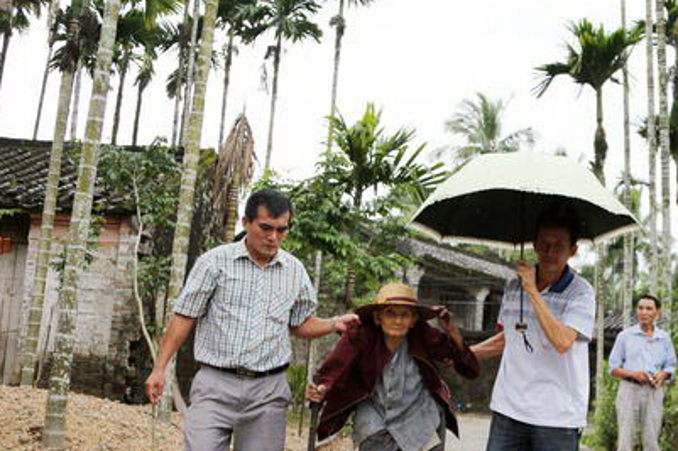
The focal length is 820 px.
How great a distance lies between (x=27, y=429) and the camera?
8158 millimetres

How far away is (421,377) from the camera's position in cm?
406

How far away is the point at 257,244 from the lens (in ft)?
13.8

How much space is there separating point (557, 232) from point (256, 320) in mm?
1534

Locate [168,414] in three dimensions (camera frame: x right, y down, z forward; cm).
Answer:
(-215, 243, 1061)

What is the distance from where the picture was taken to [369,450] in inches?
156

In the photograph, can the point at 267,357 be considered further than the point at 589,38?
No

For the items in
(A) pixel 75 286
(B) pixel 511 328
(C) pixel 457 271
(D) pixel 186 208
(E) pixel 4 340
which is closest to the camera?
(B) pixel 511 328

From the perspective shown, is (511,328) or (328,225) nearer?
(511,328)

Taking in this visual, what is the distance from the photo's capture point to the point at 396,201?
1265cm

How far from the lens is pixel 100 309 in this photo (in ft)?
42.1

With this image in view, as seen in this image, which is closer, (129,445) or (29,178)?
(129,445)

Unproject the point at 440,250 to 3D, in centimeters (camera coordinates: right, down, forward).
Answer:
(308, 77, 2450)

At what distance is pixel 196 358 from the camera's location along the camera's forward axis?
166 inches

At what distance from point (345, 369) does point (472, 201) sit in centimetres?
114

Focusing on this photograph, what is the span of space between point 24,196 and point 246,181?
3684 millimetres

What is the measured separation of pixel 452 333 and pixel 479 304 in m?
22.8

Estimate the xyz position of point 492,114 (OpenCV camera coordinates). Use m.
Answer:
(6.38, -4.59, 33.56)

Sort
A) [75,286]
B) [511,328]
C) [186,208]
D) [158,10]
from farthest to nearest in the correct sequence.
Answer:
1. [158,10]
2. [186,208]
3. [75,286]
4. [511,328]

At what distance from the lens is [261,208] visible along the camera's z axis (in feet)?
13.8

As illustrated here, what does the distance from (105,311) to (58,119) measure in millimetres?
2959

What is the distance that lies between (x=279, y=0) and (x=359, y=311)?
26.7 m

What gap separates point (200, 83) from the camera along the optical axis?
9.42 meters
